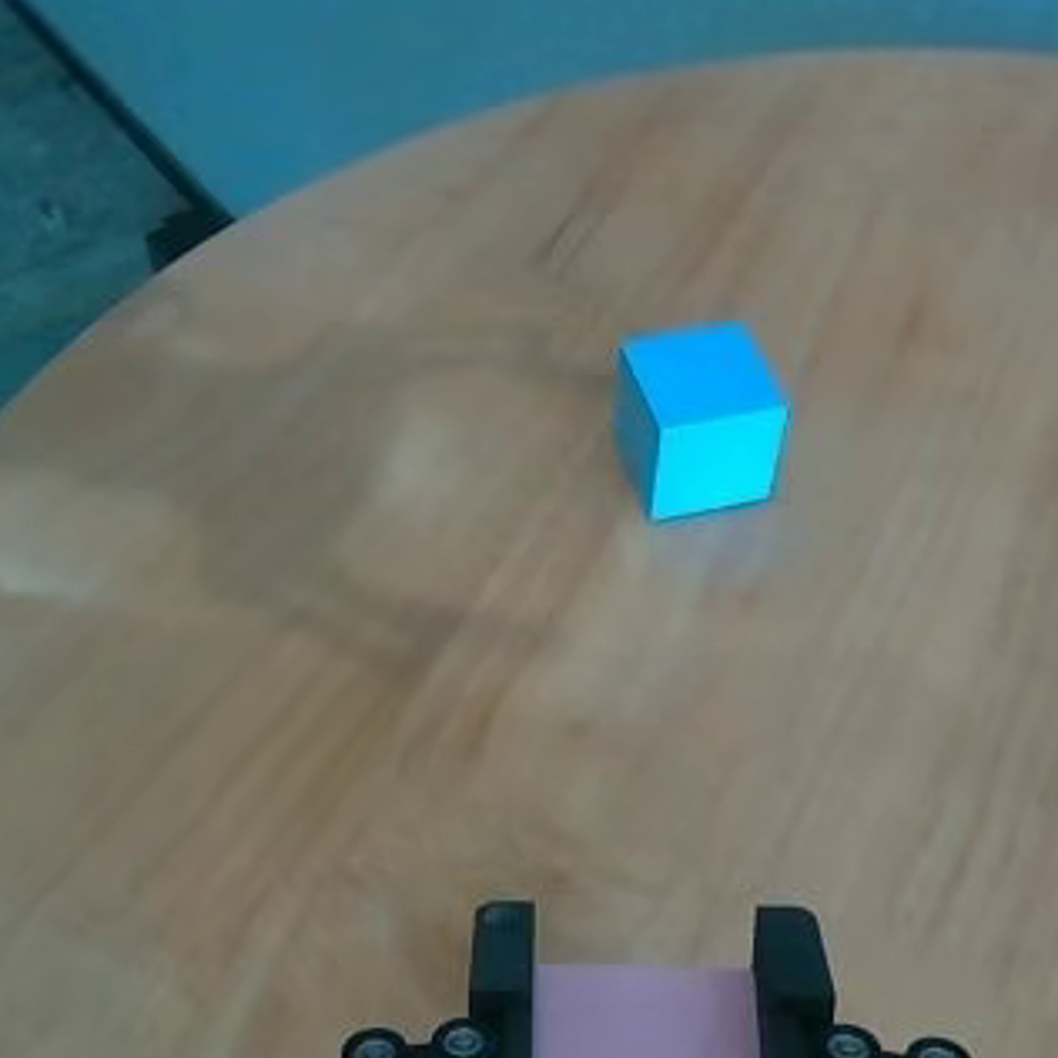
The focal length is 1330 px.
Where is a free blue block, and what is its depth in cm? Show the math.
Position in the image: (704, 406)
Edge pixels: (688, 329), (716, 507)
Size in pixels = √((716 − 688)² + (507 − 329)²) = 180 px
Real size ≈ 4.2 cm
Distance from the camera = focal length × real size / size in pixels = 1330 × 4.2 / 180 = 31.0 cm
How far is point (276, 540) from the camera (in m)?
0.305
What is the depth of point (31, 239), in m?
1.559
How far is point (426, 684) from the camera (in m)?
0.281
